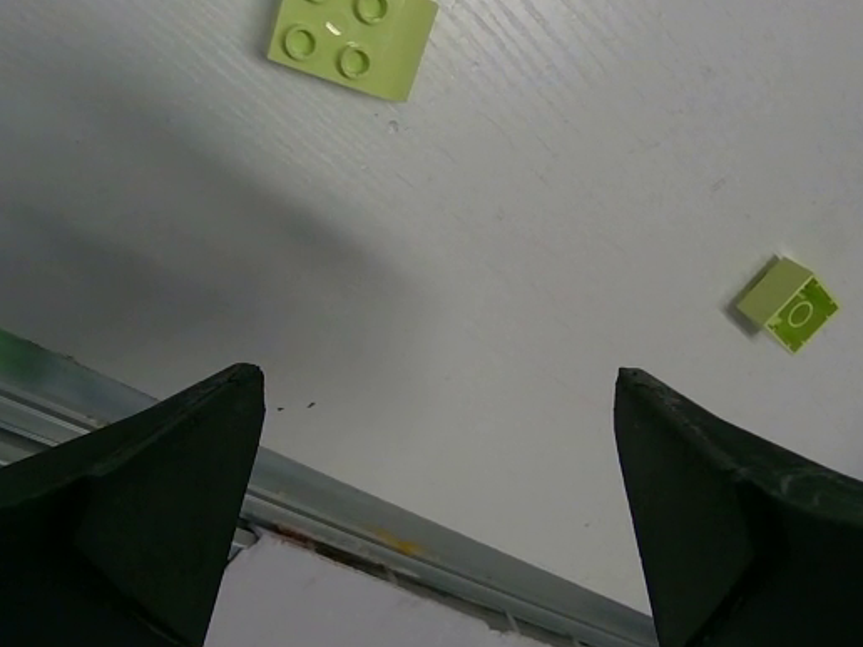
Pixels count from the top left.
Question: Would the small lime block seen at (788, 306) survive a crop that discards everything to the right of the gripper?
Answer: No.

Question: With columns numbered from the left edge, is the column shift that would bring the small lime block seen at (788, 306) to the centre positive or negative?
Answer: Negative.

